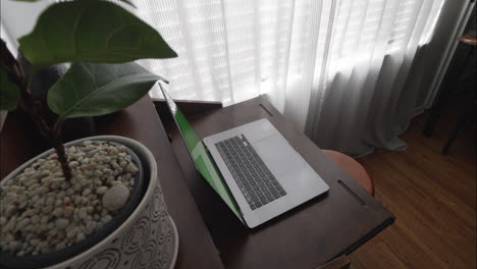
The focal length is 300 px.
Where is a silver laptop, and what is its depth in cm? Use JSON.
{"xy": [251, 167], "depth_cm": 87.2}
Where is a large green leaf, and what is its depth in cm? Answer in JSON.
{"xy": [99, 89], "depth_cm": 43.9}
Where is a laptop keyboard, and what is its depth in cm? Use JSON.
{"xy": [250, 172], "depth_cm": 85.6}
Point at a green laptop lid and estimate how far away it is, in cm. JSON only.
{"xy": [201, 156], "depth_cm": 77.6}
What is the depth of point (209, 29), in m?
1.030
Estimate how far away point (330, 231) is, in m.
0.706
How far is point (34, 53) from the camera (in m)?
0.344
